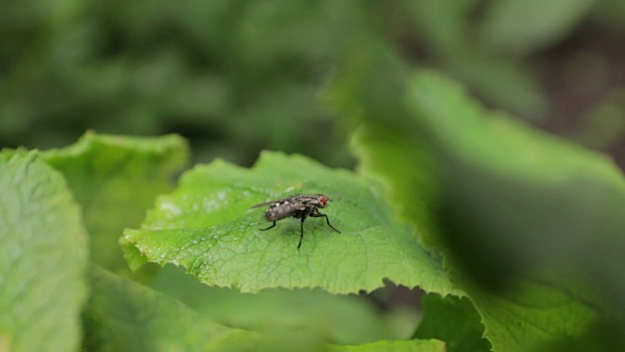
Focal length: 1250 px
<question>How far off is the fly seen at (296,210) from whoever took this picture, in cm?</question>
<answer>18.6 centimeters.</answer>
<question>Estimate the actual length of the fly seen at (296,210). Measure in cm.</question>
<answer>1.1 centimeters.</answer>
